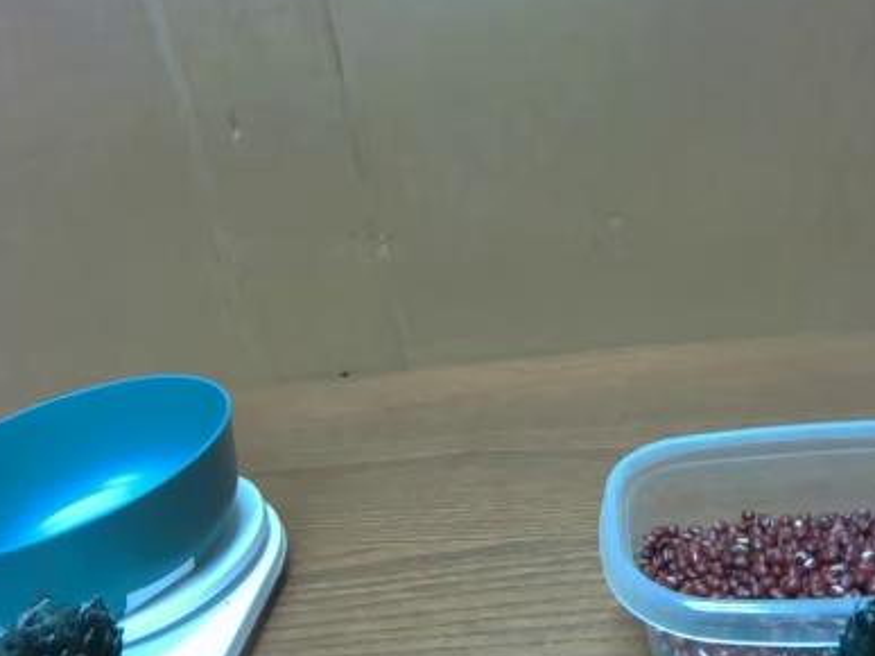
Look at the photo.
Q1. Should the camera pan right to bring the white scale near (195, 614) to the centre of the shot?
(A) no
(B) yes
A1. A

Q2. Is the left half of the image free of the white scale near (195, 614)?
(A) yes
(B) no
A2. B

